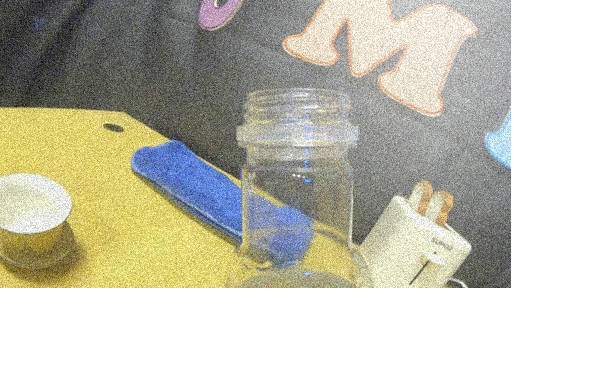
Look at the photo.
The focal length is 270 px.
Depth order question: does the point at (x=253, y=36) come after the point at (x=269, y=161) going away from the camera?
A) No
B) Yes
B)
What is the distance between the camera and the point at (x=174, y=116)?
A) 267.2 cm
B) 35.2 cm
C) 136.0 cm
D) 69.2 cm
D)
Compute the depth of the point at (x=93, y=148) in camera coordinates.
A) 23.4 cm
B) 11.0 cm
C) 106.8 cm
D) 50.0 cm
D)
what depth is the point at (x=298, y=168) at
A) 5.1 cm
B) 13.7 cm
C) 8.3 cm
C)
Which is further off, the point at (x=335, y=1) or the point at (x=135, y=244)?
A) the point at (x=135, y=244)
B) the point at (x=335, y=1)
B)
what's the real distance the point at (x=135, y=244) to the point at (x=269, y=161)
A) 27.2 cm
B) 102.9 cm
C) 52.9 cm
A)
